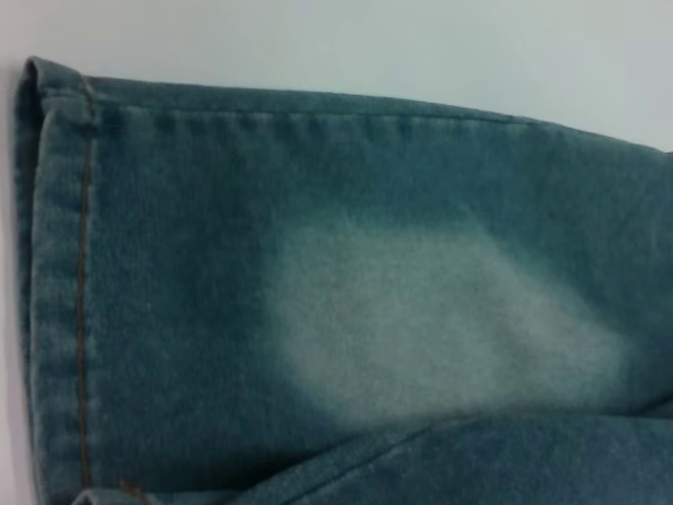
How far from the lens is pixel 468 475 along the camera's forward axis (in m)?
0.271

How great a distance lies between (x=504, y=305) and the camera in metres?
0.350

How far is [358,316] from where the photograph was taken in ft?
1.006

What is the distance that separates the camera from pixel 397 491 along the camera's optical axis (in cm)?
25.5

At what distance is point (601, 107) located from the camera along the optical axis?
47.6cm

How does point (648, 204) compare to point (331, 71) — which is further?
point (648, 204)

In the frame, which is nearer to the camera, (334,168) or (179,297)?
(179,297)

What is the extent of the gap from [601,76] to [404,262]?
0.776ft

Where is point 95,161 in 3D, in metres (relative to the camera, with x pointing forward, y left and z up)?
(0.268, 0.081, 0.031)

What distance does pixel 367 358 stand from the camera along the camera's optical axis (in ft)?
0.986

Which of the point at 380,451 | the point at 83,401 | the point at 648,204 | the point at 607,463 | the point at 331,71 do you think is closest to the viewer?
the point at 83,401

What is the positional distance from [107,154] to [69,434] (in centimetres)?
9.6

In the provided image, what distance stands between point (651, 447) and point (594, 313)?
0.072 metres

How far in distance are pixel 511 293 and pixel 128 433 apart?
0.188m

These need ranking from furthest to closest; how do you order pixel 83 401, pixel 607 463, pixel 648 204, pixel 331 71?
pixel 648 204, pixel 331 71, pixel 607 463, pixel 83 401

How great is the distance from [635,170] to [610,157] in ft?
0.053

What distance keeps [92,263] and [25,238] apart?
0.021 metres

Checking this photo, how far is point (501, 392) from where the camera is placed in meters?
0.327

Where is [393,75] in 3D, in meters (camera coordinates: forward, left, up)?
(0.382, -0.027, 0.085)

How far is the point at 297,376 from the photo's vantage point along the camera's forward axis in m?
0.280

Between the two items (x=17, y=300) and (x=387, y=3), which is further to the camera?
(x=387, y=3)

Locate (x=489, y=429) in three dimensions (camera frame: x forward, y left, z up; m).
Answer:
(0.290, -0.055, -0.063)

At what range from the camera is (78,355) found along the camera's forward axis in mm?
237
